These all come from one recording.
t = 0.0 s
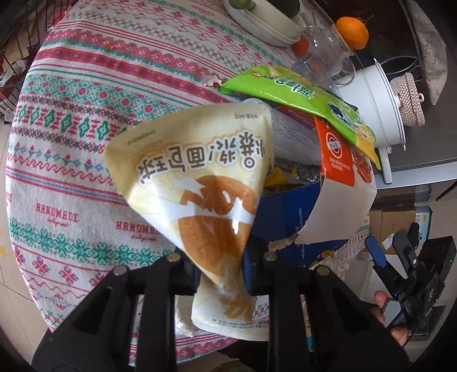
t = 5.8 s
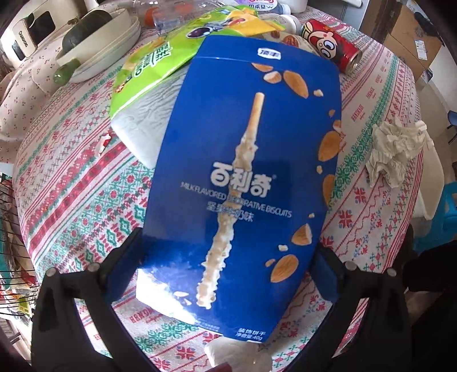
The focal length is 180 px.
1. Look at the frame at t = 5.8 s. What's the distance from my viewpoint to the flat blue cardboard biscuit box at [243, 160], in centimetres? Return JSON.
{"value_cm": 7.9}
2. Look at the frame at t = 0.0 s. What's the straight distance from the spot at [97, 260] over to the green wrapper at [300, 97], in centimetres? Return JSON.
{"value_cm": 20.8}
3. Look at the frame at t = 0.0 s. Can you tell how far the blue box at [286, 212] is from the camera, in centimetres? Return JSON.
{"value_cm": 13.7}
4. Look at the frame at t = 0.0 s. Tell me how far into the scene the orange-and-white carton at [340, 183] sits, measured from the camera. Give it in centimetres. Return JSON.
{"value_cm": 11.7}
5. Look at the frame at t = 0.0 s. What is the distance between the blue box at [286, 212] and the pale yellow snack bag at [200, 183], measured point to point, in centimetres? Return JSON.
{"value_cm": 8.8}
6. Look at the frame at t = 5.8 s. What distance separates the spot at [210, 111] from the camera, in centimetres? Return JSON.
{"value_cm": 8.2}
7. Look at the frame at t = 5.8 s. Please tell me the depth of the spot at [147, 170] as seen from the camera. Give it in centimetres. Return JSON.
{"value_cm": 13.6}
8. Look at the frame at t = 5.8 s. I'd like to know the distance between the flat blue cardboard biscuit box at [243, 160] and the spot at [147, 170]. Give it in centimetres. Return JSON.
{"value_cm": 9.1}
